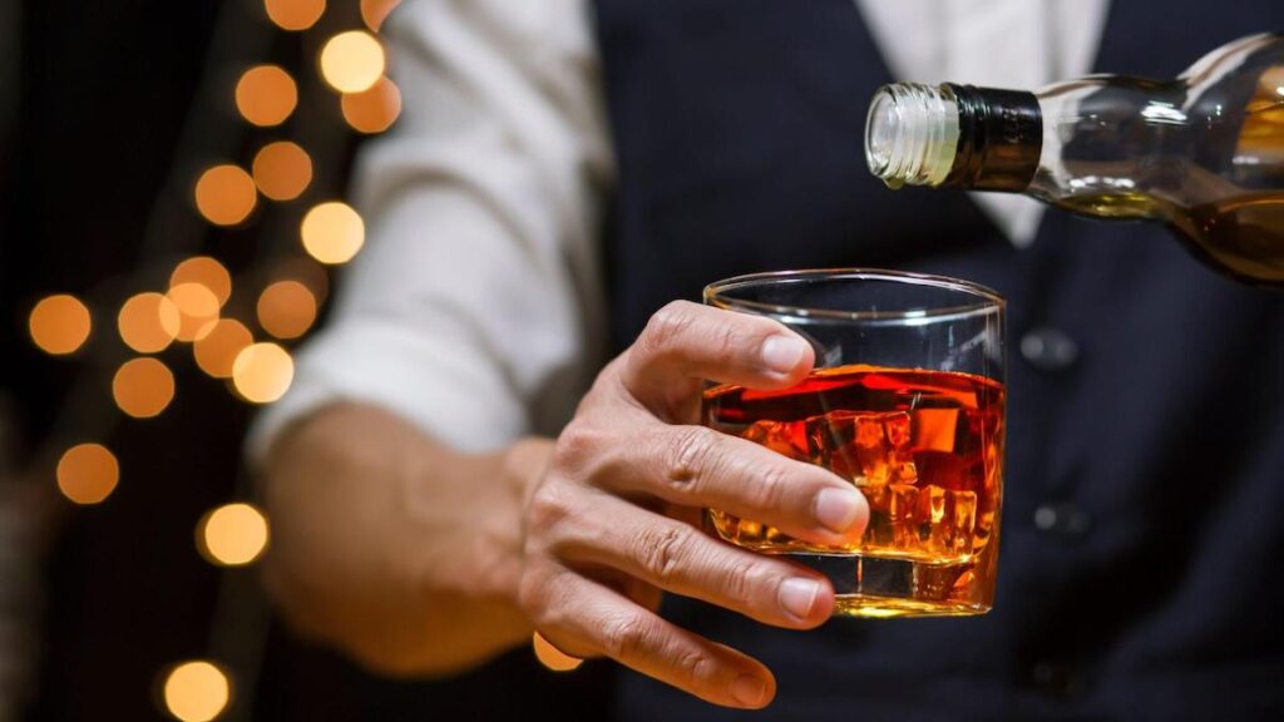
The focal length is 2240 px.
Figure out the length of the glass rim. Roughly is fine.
Looks like 8 cm.

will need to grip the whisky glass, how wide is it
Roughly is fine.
Looks like 9 cm.

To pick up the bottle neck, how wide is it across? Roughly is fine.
Around 3 cm, I'd say.

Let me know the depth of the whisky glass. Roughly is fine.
I'd say 59 cm.

